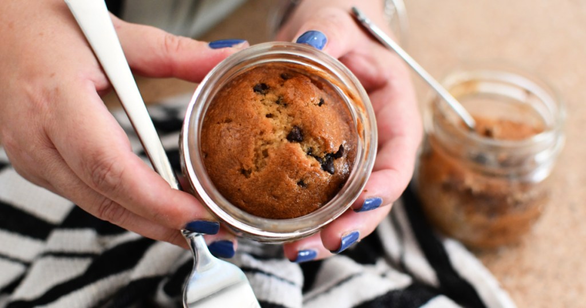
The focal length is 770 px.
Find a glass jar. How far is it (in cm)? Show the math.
Location: (312, 68)
Edge pixels: (229, 225), (327, 54)
Apparent size = √((327 − 229)² + (225 − 54)²) = 197 px
True size ≈ 7.6 cm
Distance from the camera = focal length × true size / apparent size = 770 × 7.6 / 197 = 29.7 cm
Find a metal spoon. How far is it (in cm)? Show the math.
Location: (415, 67)
Edge pixels: (352, 7), (475, 125)
Apparent size = √((475 − 352)² + (125 − 7)²) = 170 px
True size ≈ 8.0 cm
Distance from the camera = focal length × true size / apparent size = 770 × 8.0 / 170 = 36.2 cm
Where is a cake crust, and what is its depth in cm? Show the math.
Location: (278, 141)
Edge pixels: (214, 99), (343, 185)
Apparent size = √((343 − 214)² + (185 − 99)²) = 155 px
True size ≈ 5.9 cm
Distance from the camera = focal length × true size / apparent size = 770 × 5.9 / 155 = 29.3 cm
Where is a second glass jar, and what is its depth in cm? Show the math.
Location: (489, 157)
Edge pixels: (464, 243), (515, 70)
Apparent size = √((515 − 464)² + (243 − 70)²) = 180 px
True size ≈ 9.6 cm
Distance from the camera = focal length × true size / apparent size = 770 × 9.6 / 180 = 41.1 cm
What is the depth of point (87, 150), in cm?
27.9
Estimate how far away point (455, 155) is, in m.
0.412
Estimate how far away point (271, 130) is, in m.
0.292
